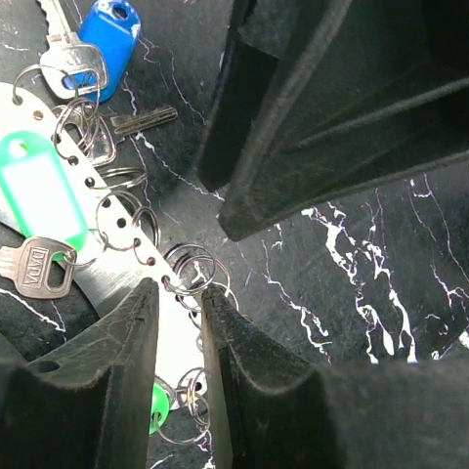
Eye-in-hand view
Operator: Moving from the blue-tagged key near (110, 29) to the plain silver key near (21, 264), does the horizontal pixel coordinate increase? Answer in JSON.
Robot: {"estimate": "no"}
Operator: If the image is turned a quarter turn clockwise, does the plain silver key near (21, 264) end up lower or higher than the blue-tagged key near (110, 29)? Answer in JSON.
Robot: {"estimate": "higher"}
